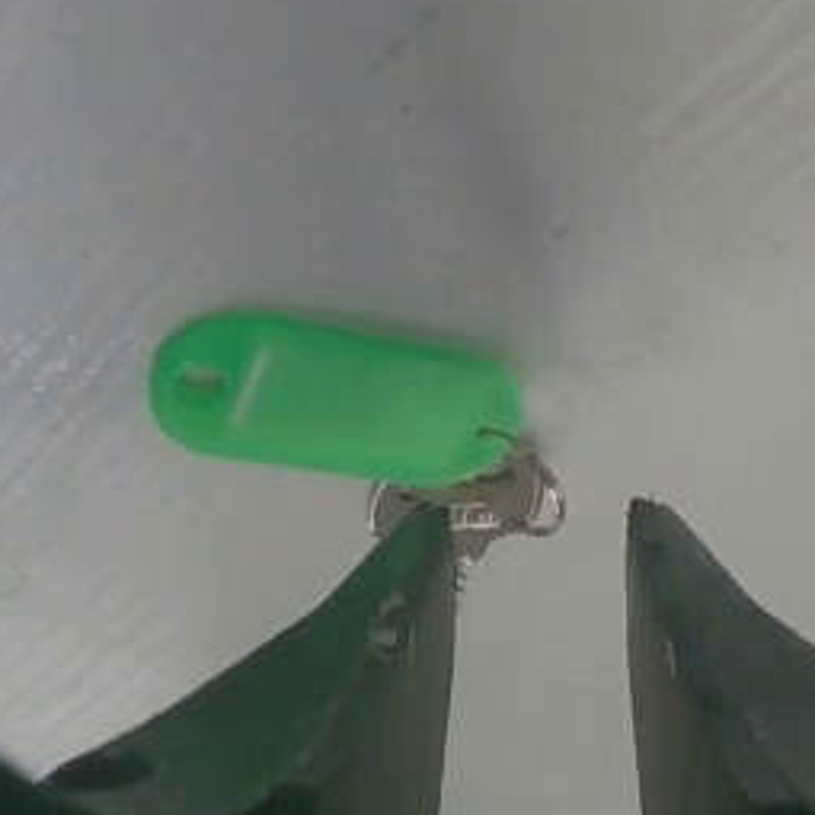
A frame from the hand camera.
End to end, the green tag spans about 49 mm.
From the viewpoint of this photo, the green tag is 151 mm away.
